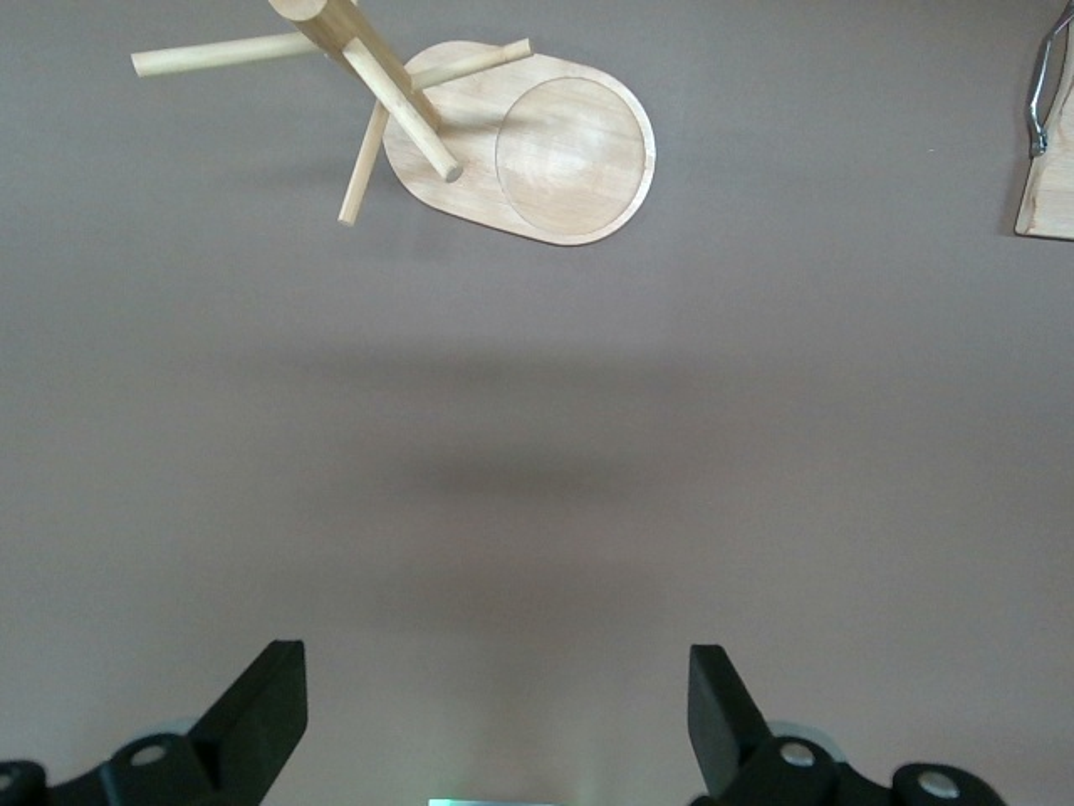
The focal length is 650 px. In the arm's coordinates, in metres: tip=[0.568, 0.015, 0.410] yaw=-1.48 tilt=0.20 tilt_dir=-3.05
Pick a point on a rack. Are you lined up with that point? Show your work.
Rack: at (571, 162)
Going straight down, the gripper lands at: (528, 346)
Error right in the image: about 0.038 m
Error up in the image: about 0.147 m
Image right, in the arm's axes = (cos(yaw), sin(yaw)) = (cos(-1.48), sin(-1.48)) = (0.091, -0.996)
Image up, in the arm's axes = (-sin(yaw), cos(yaw)) = (0.996, 0.091)
Move = error right * image right + error up * image up = 0.038 * (0.091, -0.996) + 0.147 * (0.996, 0.091) = (0.150, -0.024) m
Goal = tip + move = (0.568, 0.015) + (0.150, -0.024) = (0.718, -0.009) m
Length of the move = sqrt(0.150^2 + (-0.024)^2) = 0.152 m
Lined up (within 0.02 m)? 0.152 >= 0.02, so no
